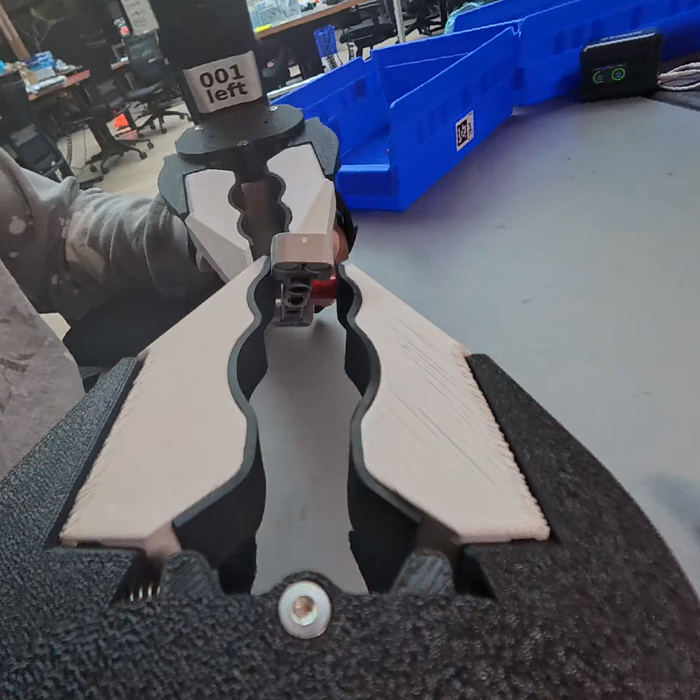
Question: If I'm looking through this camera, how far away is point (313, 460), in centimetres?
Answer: 25.1

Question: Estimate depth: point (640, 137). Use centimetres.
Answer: 44.7

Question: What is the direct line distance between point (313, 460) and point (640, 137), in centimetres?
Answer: 43.6

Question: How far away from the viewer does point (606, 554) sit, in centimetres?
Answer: 6.7

